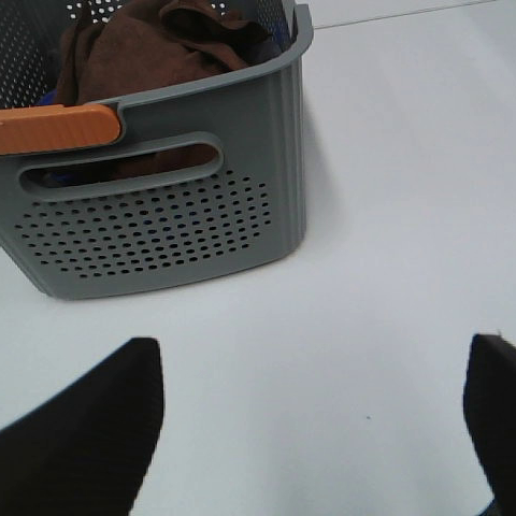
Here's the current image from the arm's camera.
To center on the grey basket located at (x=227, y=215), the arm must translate left.
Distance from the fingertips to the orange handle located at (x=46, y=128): 0.233 m.
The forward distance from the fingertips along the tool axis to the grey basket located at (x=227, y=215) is 0.261 m.
